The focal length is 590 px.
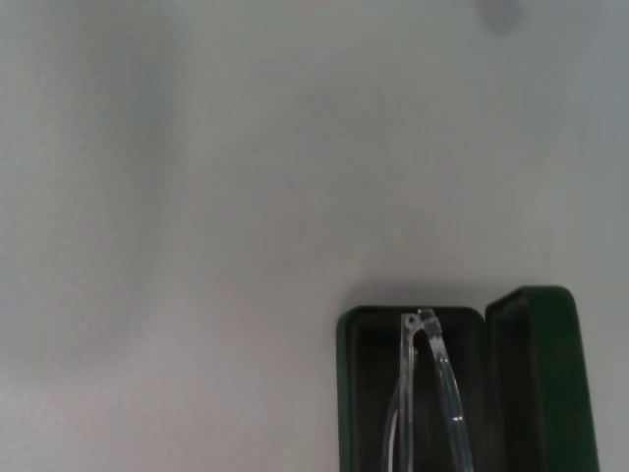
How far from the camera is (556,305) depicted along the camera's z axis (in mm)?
201

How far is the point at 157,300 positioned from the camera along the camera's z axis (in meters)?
0.25

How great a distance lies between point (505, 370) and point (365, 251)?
0.263ft

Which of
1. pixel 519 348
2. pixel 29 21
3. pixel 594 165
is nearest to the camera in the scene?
pixel 519 348

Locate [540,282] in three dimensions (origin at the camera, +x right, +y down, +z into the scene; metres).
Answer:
(0.108, 0.022, 0.297)

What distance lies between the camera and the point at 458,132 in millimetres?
306

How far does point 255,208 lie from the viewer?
0.884 ft

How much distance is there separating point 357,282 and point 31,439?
0.14 metres

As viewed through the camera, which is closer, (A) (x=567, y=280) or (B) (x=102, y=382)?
(B) (x=102, y=382)

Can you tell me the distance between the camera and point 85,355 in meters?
0.24

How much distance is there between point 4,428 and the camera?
224 millimetres

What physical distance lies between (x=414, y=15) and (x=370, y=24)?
0.03 meters

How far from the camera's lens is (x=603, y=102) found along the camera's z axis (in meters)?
0.34

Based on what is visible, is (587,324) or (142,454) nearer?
(142,454)

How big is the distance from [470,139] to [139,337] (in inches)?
7.37

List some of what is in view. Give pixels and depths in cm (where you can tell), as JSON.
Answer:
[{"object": "case", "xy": [550, 384], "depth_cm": 19.5}, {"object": "glasses", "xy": [451, 394]}]

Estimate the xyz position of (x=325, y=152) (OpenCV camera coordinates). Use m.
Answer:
(0.002, -0.041, 0.285)

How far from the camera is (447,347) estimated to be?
26.0cm
